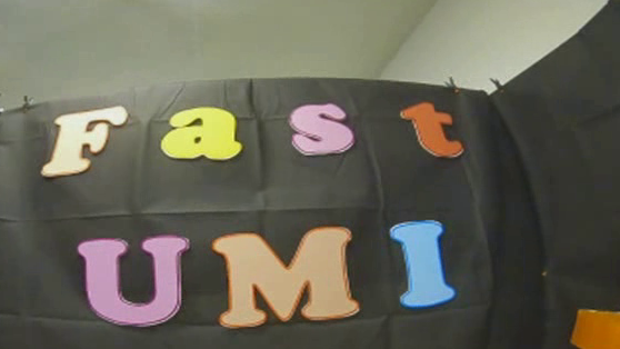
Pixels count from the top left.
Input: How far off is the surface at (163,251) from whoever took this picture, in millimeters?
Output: 608 mm
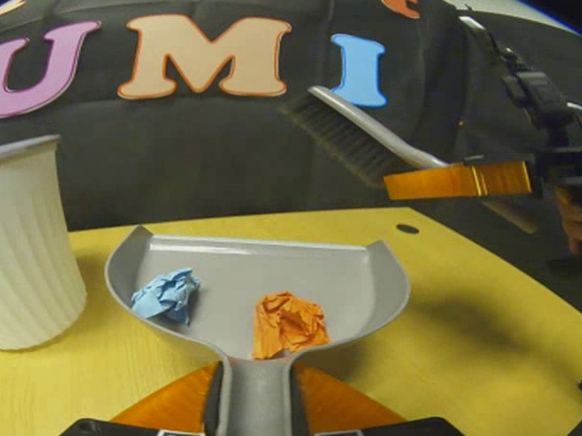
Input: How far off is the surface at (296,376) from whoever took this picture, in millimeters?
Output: 111 mm
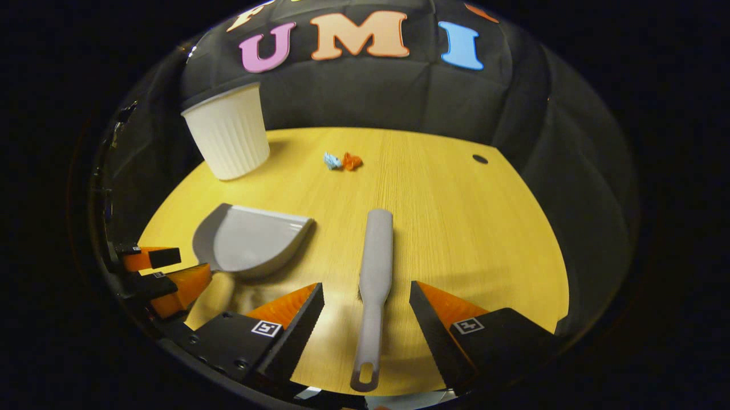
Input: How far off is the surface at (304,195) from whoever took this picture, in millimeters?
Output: 359 mm
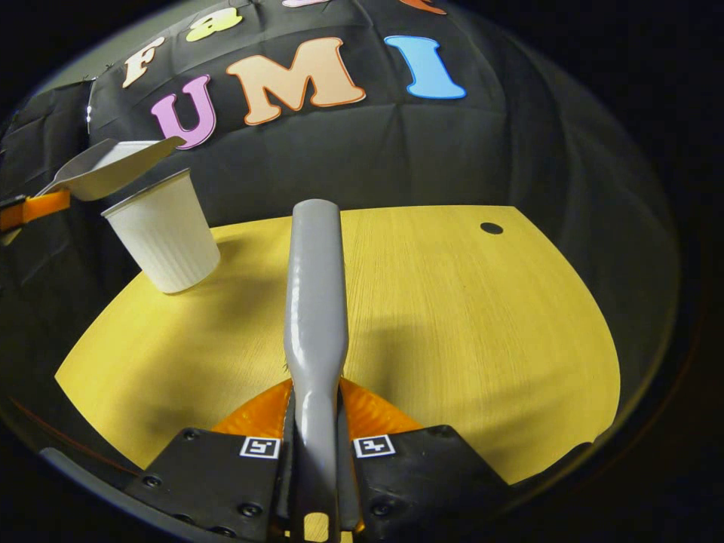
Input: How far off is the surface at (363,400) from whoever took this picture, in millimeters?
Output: 102 mm
